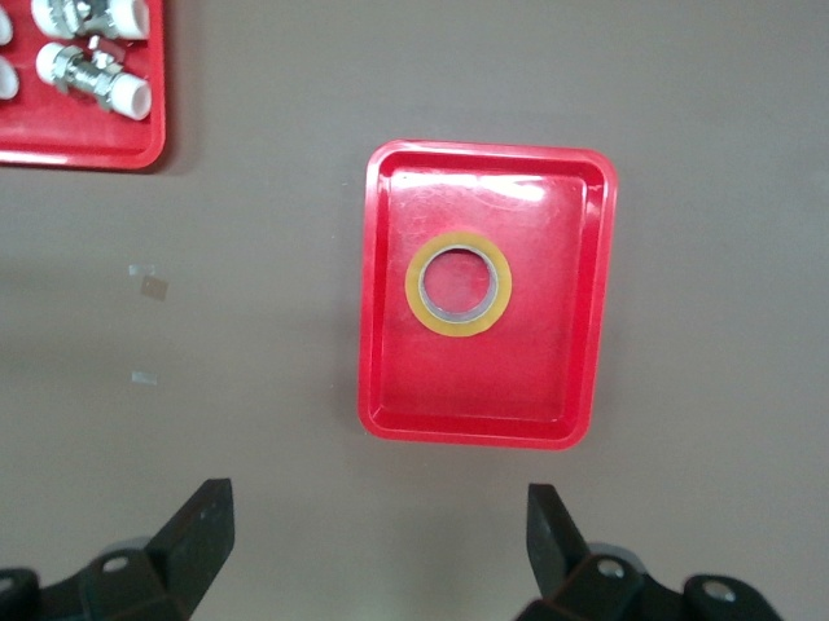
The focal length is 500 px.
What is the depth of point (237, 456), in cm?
61.7
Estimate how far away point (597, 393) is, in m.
0.587
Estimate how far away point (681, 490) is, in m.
0.601
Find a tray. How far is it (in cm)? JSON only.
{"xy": [531, 375], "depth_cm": 58.6}
